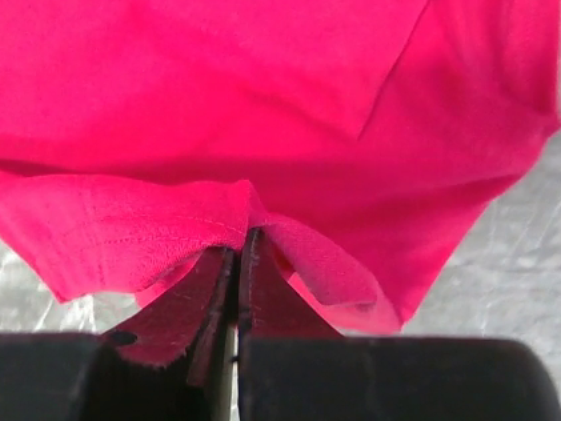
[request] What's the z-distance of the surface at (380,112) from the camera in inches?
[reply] 9.3
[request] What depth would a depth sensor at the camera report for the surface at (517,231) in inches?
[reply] 10.4
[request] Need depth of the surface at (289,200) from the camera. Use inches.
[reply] 9.6
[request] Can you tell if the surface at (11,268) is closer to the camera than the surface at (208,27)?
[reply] no
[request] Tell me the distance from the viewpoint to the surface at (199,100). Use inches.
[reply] 9.2
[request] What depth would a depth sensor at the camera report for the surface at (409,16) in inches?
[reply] 8.7
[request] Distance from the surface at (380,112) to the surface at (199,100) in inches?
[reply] 3.2
